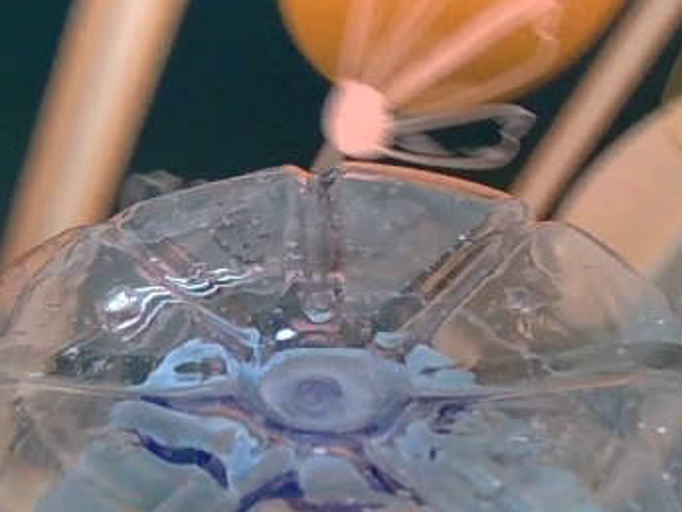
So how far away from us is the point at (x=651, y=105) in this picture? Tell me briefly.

The point at (x=651, y=105) is at a depth of 616 mm.

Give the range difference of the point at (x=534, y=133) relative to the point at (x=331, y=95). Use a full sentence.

From the viewpoint, the point at (x=534, y=133) is farther than the point at (x=331, y=95) by approximately 109 mm.

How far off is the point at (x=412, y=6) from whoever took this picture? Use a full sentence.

Relative to the camera, the point at (x=412, y=6) sits at a depth of 449 mm.

